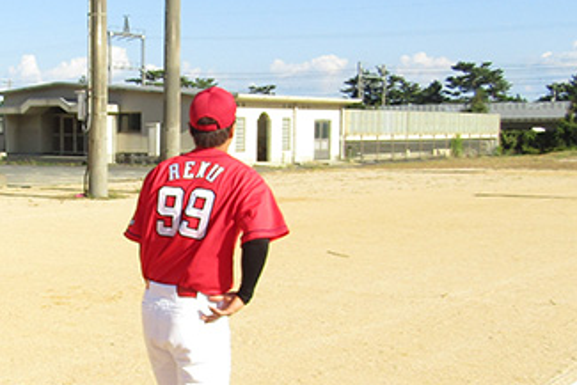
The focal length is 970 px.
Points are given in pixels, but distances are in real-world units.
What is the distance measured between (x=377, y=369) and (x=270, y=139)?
131 ft

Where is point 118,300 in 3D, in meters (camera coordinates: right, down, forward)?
(-1.74, 1.11, 9.82)

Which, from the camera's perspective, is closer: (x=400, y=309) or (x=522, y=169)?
(x=400, y=309)

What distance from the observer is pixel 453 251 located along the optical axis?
14507 mm

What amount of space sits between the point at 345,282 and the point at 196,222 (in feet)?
24.1

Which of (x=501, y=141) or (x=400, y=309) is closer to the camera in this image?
(x=400, y=309)

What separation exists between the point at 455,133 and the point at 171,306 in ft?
198

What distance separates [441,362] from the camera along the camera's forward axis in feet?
24.7

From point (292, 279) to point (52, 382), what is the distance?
513 cm

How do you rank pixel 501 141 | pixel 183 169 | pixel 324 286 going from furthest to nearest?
1. pixel 501 141
2. pixel 324 286
3. pixel 183 169

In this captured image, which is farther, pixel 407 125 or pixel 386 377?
pixel 407 125

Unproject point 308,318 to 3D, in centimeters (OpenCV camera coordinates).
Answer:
(17, 117, 912)

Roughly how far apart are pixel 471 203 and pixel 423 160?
31008mm

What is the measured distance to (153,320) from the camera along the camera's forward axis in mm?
4095

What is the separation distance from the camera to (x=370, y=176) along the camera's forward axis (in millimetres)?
37633

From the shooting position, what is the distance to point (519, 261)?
43.9 feet

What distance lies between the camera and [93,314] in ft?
29.7

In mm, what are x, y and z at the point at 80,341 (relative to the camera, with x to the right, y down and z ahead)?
(-1715, 1237, 7876)

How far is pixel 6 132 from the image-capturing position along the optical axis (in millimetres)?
52719

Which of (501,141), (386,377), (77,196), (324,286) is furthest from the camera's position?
(501,141)

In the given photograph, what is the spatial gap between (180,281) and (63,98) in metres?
47.1

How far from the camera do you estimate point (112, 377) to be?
6785mm

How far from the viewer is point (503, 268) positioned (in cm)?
1268
